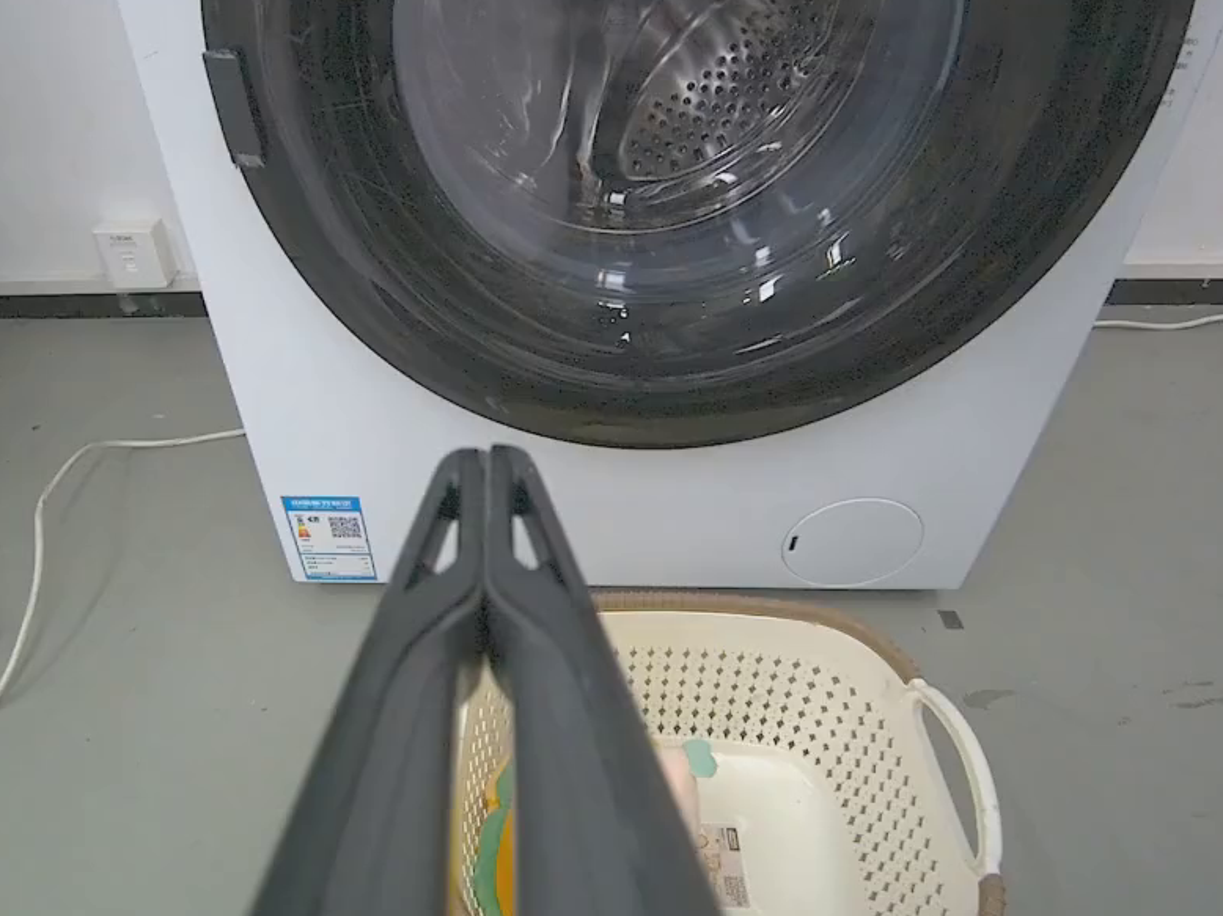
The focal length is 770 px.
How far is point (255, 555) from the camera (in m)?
0.788
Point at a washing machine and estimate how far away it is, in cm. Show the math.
Position in the image: (662, 159)
Edges: (178, 234), (1134, 234)
Size in the image = 1134 - 178 = 956 px
True size: about 59.8 cm
Distance = focal length * true size / size in the image = 770 * 59.8 / 956 = 48.2 cm
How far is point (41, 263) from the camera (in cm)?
116.2
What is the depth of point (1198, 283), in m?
1.030
